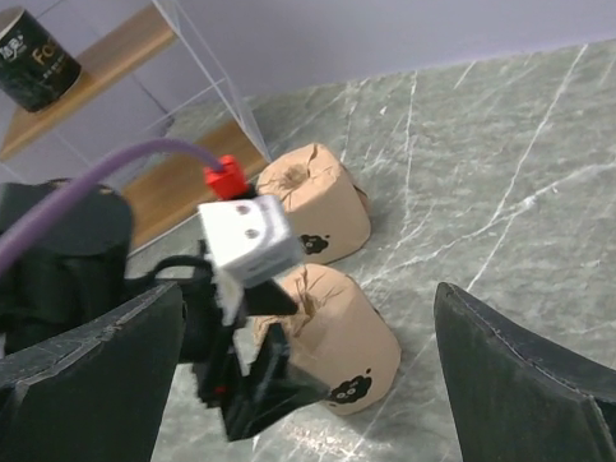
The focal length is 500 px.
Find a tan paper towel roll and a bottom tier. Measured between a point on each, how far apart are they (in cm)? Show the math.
Tan paper towel roll: at (324, 204), depth ≈ 55.9 cm
Bottom tier: at (163, 197), depth ≈ 87.4 cm
Offset in the image plane ≈ 28.2 cm
Depth offset = 87.4 − 55.9 = 31.5 cm
Straight-line distance = √(offset in the image plane² + depth offset²) = √(28.2² + 31.5²) = 42.3 cm
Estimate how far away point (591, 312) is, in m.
0.459
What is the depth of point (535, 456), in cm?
7.7
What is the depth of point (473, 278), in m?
0.532
